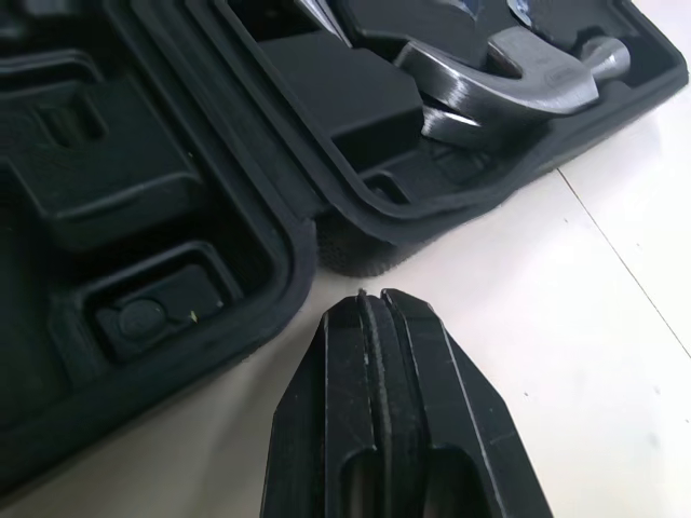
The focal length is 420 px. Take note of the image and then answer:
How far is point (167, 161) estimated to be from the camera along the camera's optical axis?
3.35 inches

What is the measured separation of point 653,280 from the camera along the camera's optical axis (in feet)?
0.476

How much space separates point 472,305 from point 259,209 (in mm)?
69

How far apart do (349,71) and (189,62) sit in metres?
0.039

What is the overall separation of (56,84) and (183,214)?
0.051 metres

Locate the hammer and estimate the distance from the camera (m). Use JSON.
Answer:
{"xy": [517, 81], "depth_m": 0.128}

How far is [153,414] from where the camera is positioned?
6.2cm

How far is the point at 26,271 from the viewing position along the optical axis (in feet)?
0.258

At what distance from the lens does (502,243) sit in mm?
133

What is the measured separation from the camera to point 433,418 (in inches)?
2.29

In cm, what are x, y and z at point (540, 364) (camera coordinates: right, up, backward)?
(5.5, -3.0, -11.8)

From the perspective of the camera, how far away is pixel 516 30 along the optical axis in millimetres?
146

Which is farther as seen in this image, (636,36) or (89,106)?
(636,36)

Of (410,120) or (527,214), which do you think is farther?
(527,214)

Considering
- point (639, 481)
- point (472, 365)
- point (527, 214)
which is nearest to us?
point (472, 365)

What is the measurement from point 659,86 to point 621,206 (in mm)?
44

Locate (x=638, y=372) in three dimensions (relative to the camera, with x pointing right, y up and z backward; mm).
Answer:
(89, -35, -126)

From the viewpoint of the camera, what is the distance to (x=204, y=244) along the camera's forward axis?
0.302ft
